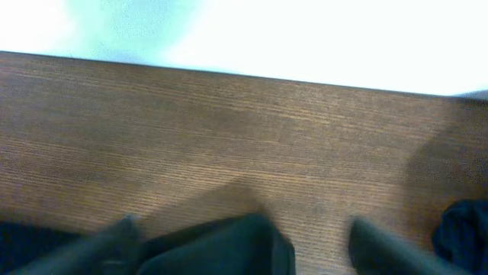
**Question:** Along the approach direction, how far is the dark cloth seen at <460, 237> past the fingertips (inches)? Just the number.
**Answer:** 1.6

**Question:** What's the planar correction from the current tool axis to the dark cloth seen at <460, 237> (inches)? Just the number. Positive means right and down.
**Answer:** +5.3, +1.9

